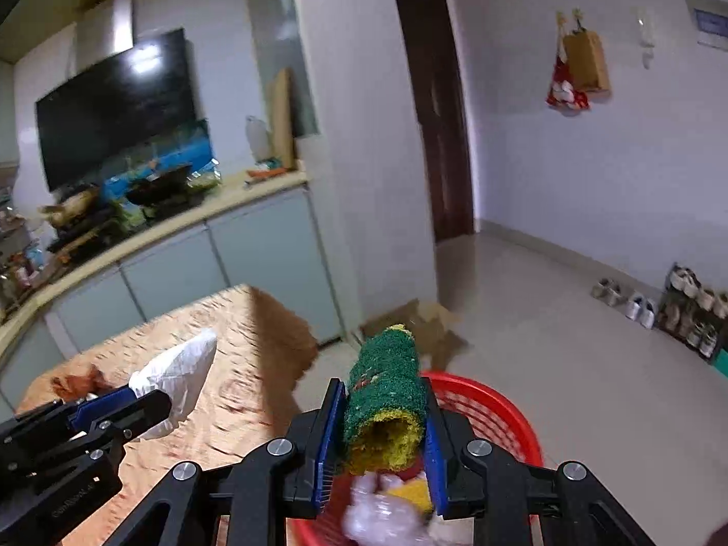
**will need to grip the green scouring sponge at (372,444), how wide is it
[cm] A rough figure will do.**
Something like 3 centimetres.

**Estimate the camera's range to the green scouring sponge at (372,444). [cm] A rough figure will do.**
The camera is 10 centimetres from the green scouring sponge at (372,444).

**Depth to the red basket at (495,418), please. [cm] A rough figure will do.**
Its depth is about 27 centimetres.

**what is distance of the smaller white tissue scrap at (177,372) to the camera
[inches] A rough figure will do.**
Roughly 6 inches from the viewpoint.

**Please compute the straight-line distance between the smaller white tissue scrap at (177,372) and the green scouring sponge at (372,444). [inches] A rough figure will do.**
5 inches or so.

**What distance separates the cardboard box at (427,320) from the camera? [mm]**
I'd say 1079 millimetres.

